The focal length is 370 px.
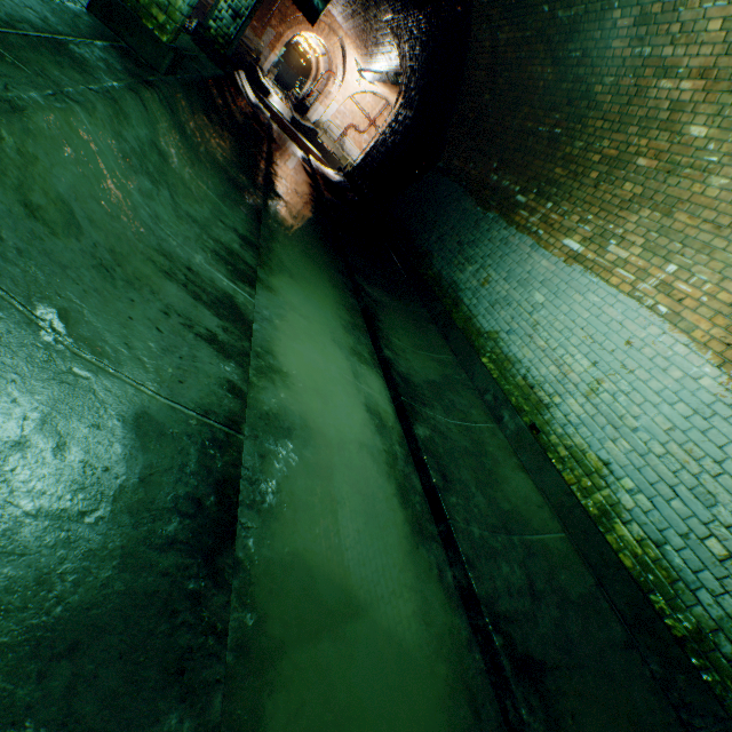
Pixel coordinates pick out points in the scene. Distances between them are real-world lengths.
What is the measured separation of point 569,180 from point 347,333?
409 cm

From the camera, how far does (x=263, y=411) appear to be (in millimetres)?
2090

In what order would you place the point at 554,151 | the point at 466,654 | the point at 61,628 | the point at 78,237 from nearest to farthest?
the point at 61,628, the point at 78,237, the point at 466,654, the point at 554,151

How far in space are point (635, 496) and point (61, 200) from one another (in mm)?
4260

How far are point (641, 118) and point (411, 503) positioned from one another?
5.27m

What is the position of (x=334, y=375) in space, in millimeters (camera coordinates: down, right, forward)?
(81, -263, 3059)

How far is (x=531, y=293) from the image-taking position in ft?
16.1

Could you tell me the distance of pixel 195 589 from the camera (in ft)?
3.60

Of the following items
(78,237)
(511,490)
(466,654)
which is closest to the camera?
(78,237)

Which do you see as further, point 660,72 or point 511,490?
point 660,72

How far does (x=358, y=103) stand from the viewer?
24344 millimetres

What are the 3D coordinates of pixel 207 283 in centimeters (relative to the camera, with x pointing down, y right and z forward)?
(-51, -98, 227)

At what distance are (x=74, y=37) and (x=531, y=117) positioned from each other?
645cm

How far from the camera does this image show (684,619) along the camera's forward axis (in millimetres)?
2586

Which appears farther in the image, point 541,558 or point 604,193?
point 604,193

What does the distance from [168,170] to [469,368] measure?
3.90 metres

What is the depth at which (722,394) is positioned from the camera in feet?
9.86

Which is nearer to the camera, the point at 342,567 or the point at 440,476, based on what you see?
the point at 342,567

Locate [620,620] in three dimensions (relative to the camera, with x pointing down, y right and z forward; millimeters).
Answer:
(1888, 1888, 2715)

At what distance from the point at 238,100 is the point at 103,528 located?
9405 mm

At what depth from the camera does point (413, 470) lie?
2.97 meters

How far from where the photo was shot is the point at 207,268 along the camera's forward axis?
2389 millimetres

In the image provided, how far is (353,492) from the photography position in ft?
7.23
